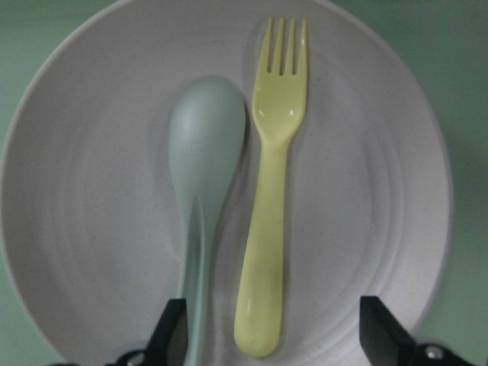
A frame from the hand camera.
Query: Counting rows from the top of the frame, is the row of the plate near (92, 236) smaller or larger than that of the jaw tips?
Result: Smaller.
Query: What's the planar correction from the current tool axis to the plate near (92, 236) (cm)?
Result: 8.9 cm left, 3.0 cm up.
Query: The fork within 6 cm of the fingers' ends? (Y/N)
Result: N.
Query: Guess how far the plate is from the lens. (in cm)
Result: 17.7 cm.
